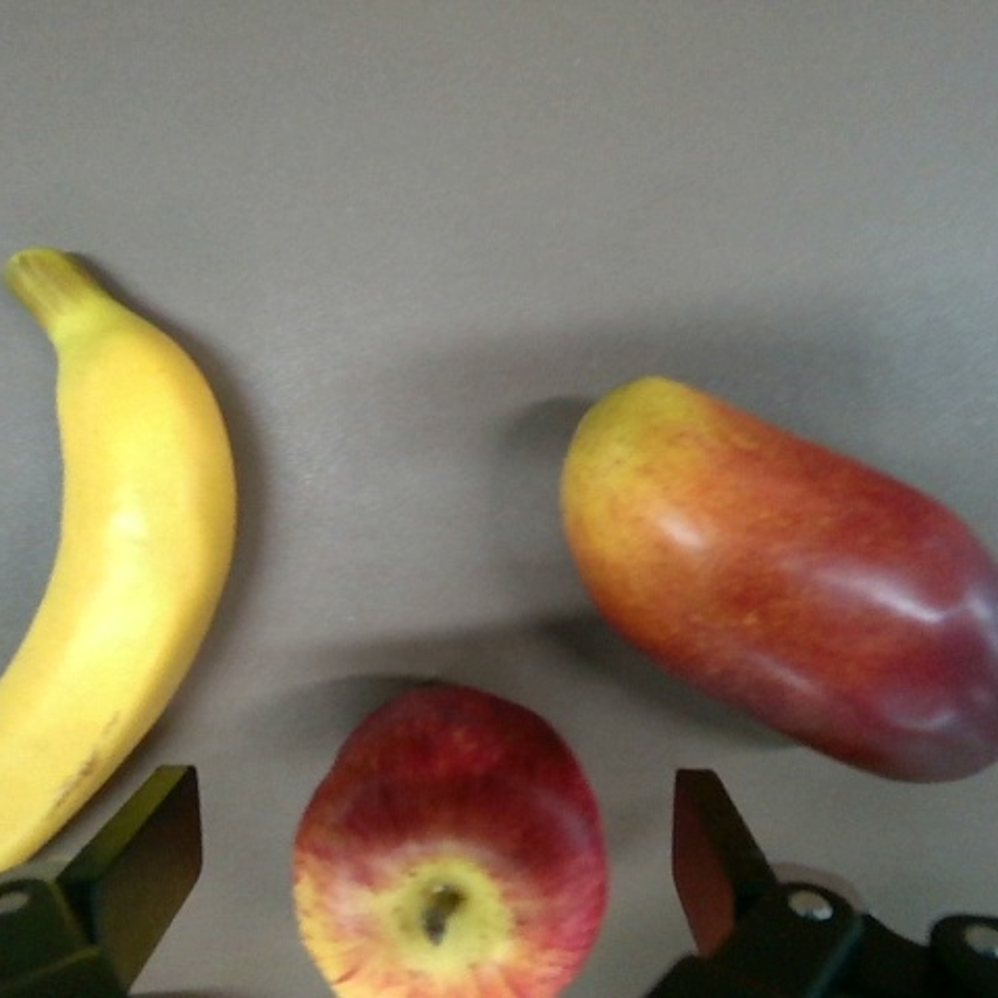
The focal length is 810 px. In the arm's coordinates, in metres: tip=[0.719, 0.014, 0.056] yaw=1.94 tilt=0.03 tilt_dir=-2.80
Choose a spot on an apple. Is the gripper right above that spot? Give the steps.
Apple: pixel (450, 841)
Where the gripper would land: (436, 812)
Gap right in the picture: about 0.003 m
Gap up in the picture: about -0.004 m
Picture right, in the arm's axes = (cos(yaw), sin(yaw)) = (cos(1.94), sin(1.94)) = (-0.361, 0.933)
Picture up, in the arm's axes = (-sin(yaw), cos(yaw)) = (-0.933, -0.361)
Move = gap right * picture right + gap up * picture up = 0.003 * (-0.361, 0.933) + (-0.004) * (-0.933, -0.361) = (0.003, 0.004) m
Goal = tip + move = (0.719, 0.014) + (0.003, 0.004) = (0.722, 0.018) m
Distance to move = sqrt(0.003^2 + 0.004^2) = 0.005 m
Lined up (within 0.02 m)? 0.005 < 0.02, so yes
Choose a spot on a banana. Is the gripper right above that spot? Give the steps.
Banana: pixel (109, 649)
Where the gripper would land: (436, 812)
Gap right in the picture: about -0.077 m
Gap up in the picture: about 0.030 m
Picture right, in the arm's axes = (cos(yaw), sin(yaw)) = (cos(1.94), sin(1.94)) = (-0.361, 0.933)
Picture up, in the arm's axes = (-sin(yaw), cos(yaw)) = (-0.933, -0.361)
Move = gap right * picture right + gap up * picture up = -0.077 * (-0.361, 0.933) + 0.030 * (-0.933, -0.361) = (0.000, -0.083) m
Goal = tip + move = (0.719, 0.014) + (0.000, -0.083) = (0.719, -0.069) m
Distance to move = sqrt(0.000^2 + (-0.083)^2) = 0.083 m
Lined up (within 0.02 m)? 0.083 >= 0.02, so no
